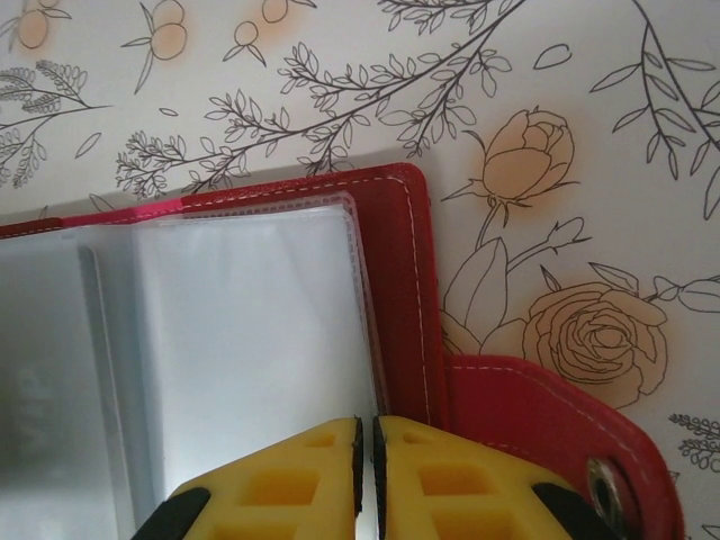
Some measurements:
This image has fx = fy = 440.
The surface at (475,417) lies at a distance from the surface at (115,511) of about 0.091 m.
The 3D distance between the surface at (539,237) and the surface at (190,25) comes to 0.098 m.
Comparing the surface at (563,75) with the surface at (190,25), the object at greater depth is the surface at (190,25).
The depth of the surface at (414,132) is 0.094 m.
